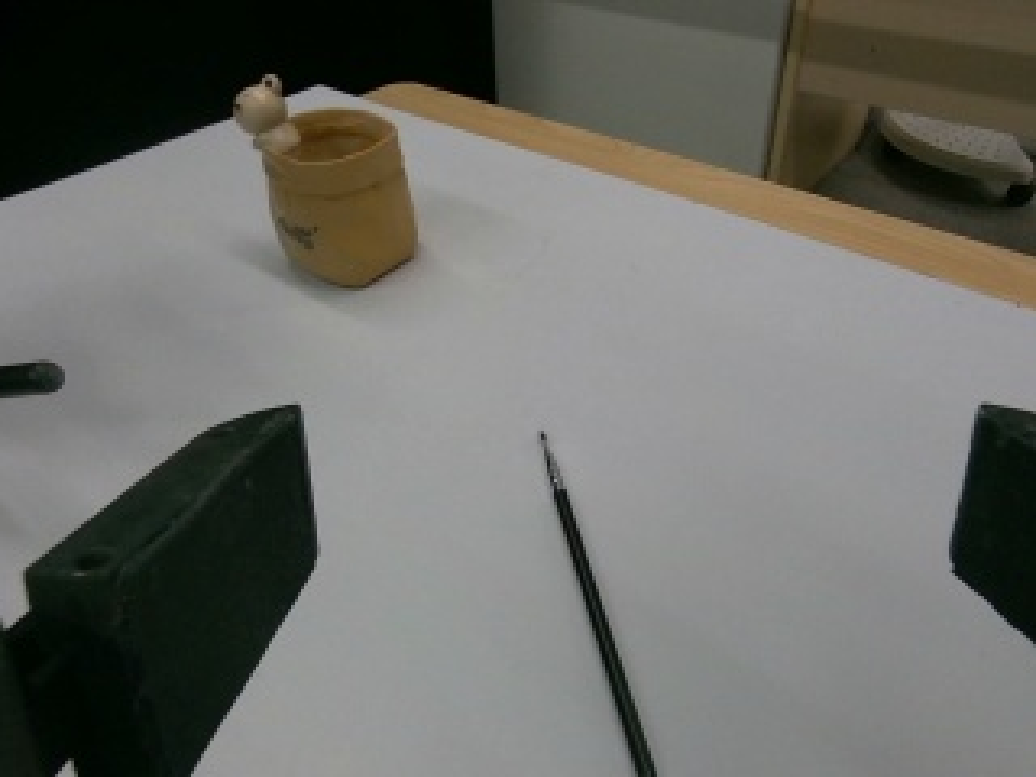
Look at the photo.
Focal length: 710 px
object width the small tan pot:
7.6 centimetres
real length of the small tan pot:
10.9 centimetres
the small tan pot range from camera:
37.0 centimetres
